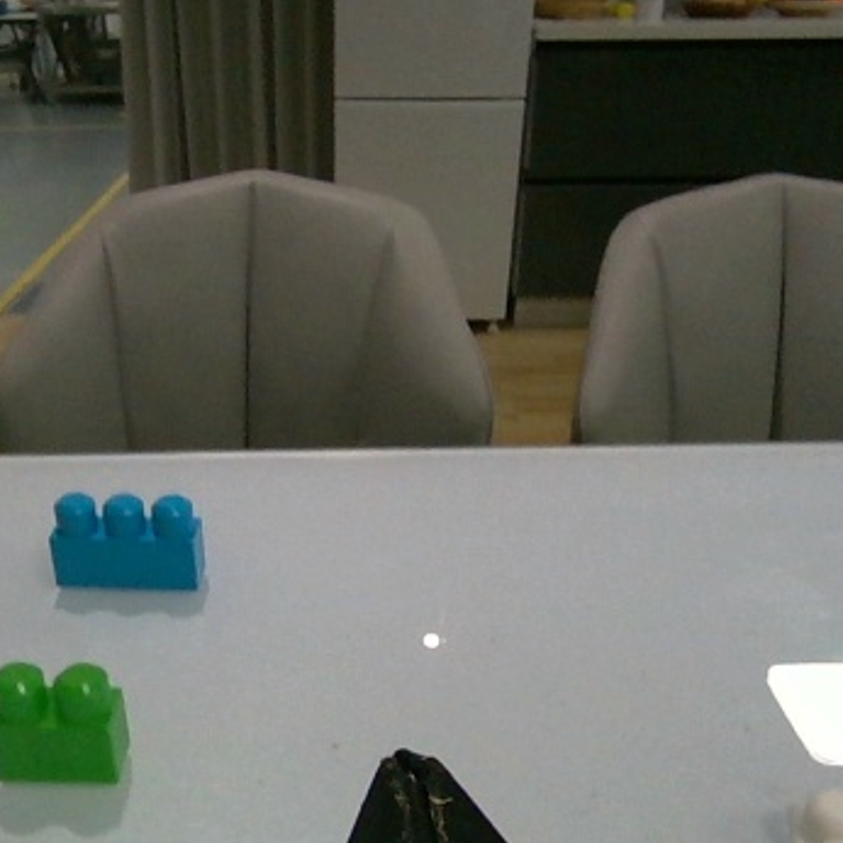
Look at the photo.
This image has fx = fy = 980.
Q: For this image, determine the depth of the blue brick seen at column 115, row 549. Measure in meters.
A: 0.639m
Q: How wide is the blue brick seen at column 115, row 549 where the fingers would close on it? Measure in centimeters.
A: 6.3cm
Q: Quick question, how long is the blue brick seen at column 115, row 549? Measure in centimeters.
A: 10.1cm
